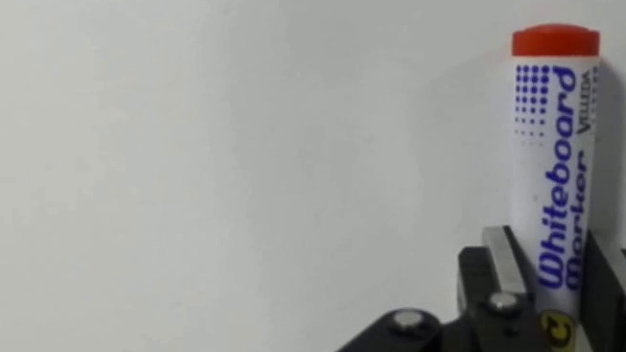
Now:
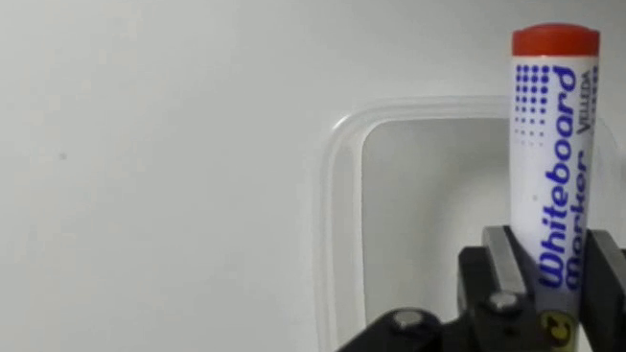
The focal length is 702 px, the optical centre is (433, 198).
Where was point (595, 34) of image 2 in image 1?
moved
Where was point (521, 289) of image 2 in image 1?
on the gripper
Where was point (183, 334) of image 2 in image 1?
out of view
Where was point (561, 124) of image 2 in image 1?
moved
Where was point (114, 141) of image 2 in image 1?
out of view
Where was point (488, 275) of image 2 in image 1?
on the gripper
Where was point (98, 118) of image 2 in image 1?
out of view
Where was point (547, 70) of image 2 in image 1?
moved
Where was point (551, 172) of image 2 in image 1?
moved
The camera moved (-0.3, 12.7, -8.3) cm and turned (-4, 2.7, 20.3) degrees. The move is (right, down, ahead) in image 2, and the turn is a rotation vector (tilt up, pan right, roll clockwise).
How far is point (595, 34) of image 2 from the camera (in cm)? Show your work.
In image 1: it moved, so can't triangulate
Depth by eye: about 15.7 cm
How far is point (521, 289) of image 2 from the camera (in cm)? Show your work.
In image 1: it moves with the camera, so can't triangulate
Depth by eye: about 13.8 cm
